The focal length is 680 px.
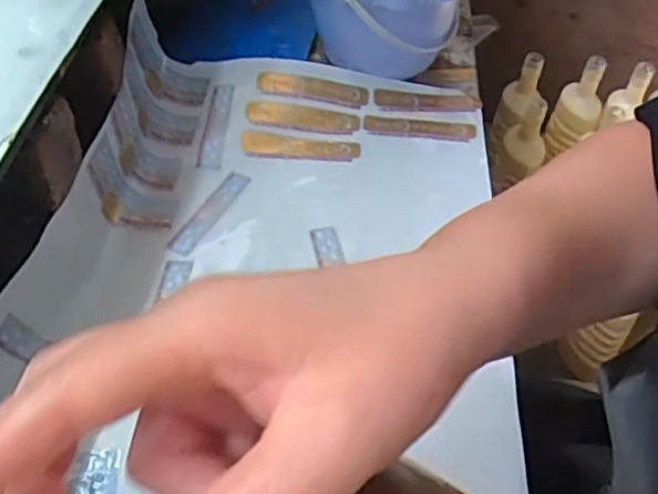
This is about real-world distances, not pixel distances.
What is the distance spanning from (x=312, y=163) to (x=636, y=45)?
108.6 cm

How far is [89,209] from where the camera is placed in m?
0.45

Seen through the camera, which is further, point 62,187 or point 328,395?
point 62,187

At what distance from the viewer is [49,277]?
0.41 metres

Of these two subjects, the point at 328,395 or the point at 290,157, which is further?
the point at 290,157

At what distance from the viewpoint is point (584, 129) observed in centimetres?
115.6

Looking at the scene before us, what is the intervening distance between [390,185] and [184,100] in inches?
7.21

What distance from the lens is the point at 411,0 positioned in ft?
1.60

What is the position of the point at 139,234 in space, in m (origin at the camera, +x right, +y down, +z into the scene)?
(-0.129, -0.009, 0.479)

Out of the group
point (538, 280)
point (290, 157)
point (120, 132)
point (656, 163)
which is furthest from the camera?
point (290, 157)

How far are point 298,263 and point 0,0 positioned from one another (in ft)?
0.81

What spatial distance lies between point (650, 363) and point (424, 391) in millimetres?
130

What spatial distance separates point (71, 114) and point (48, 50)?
0.04m

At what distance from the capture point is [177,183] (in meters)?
0.52

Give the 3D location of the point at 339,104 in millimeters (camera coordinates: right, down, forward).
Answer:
(9, -117, 555)

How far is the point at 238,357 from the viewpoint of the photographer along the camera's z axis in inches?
6.98

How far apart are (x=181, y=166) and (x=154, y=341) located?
0.36 m

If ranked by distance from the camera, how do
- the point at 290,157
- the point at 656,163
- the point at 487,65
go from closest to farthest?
the point at 656,163 < the point at 290,157 < the point at 487,65

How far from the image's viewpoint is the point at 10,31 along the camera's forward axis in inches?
16.14

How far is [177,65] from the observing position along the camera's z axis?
0.57 metres

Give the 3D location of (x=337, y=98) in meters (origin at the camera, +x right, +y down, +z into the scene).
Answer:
(0.007, -0.123, 0.557)

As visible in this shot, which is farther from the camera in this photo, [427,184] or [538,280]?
[427,184]

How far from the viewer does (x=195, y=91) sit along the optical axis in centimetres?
56.1
